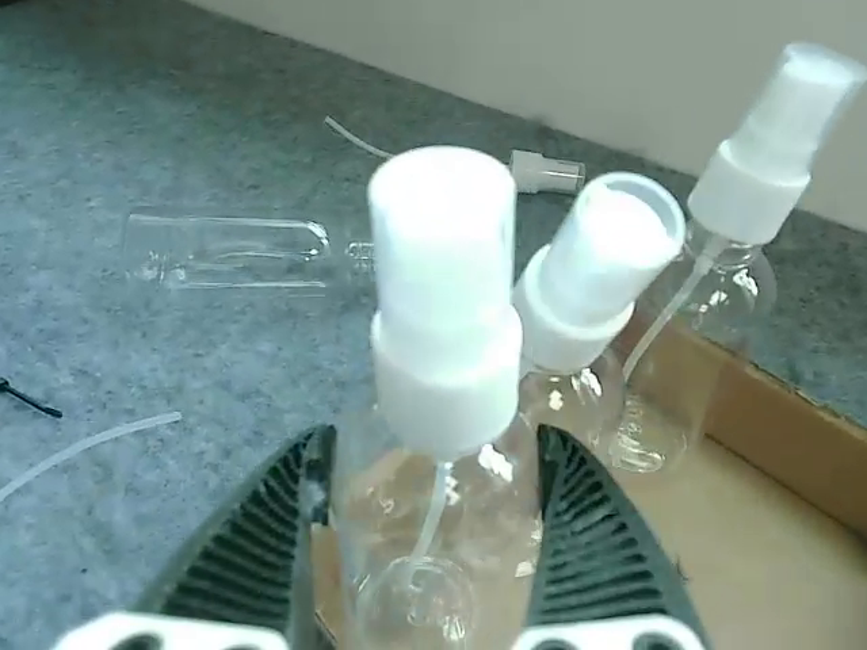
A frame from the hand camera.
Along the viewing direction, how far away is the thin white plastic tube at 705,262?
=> about 16.3 centimetres
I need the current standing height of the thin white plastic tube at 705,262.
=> about 10.4 centimetres
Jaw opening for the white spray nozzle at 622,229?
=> about 1.7 centimetres
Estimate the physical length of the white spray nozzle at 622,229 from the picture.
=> about 2.7 centimetres
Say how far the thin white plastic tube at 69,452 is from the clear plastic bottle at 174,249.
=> about 11.5 centimetres
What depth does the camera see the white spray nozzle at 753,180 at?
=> about 14.1 centimetres
